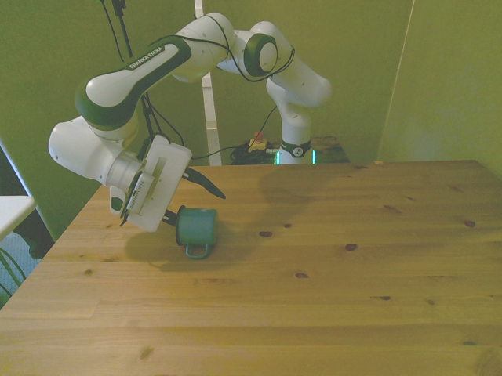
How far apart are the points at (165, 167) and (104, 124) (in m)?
0.131
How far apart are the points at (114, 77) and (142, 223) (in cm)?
29.3
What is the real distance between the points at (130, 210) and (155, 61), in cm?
30.0
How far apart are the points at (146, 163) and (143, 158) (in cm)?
1.7
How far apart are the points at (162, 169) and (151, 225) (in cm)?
12.9
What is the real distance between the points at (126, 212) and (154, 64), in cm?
30.0
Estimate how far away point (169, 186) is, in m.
0.618
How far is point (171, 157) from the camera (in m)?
0.596
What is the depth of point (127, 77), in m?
0.549
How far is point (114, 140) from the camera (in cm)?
61.5
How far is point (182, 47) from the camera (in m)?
0.624
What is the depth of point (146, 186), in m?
0.621
